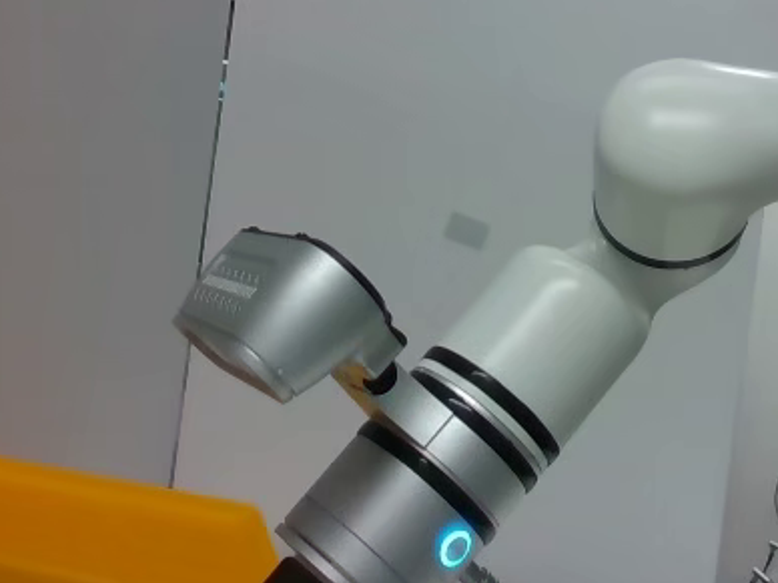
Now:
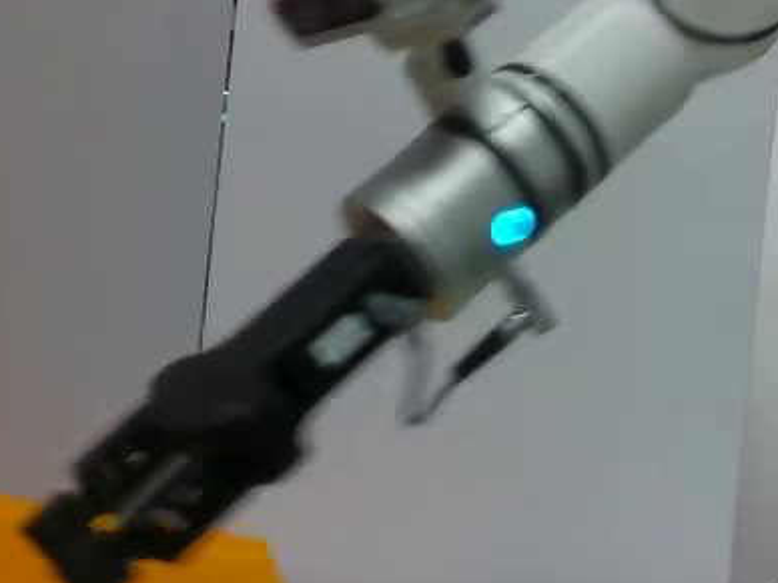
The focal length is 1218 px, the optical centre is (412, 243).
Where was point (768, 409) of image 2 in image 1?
[757, 391]
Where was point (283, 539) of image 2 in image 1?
[273, 507]
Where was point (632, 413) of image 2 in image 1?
[626, 390]
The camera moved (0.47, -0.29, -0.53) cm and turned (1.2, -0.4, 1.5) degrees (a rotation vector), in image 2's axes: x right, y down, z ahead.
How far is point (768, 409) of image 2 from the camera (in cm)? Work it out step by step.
In image 1: (757, 391)
Lens distortion: small
Corrected for the turn = (757, 391) rotated by (-1.2, 0.4, -1.5) degrees = (771, 408)
Disparity in x = 771 - 768 = 3 px, too small to triangulate
Estimated depth ≈ 248.7 cm
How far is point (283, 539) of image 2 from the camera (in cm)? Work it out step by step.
In image 1: (273, 507)
Lens distortion: small
Corrected for the turn = (273, 507) rotated by (-1.2, 0.4, -1.5) degrees = (288, 537)
Disparity in x = 288 - 283 = 5 px, too small to triangulate
Estimated depth ≈ 91.5 cm
